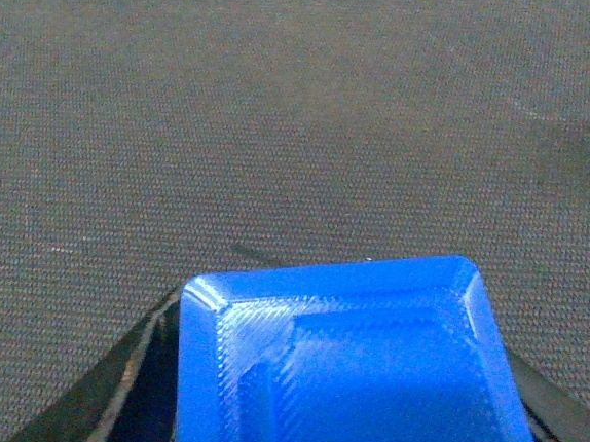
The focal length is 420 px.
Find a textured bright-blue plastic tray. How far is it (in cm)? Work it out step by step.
Position in the image: (365, 354)
Edge pixels: (180, 353), (504, 353)
Apparent size = 504 − 180 = 324 px
Real size ≈ 5.1 cm
Distance = focal length × real size / apparent size = 420 × 5.1 / 324 = 6.6 cm
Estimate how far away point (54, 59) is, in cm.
19.5
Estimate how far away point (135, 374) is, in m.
0.068
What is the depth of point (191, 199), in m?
0.154
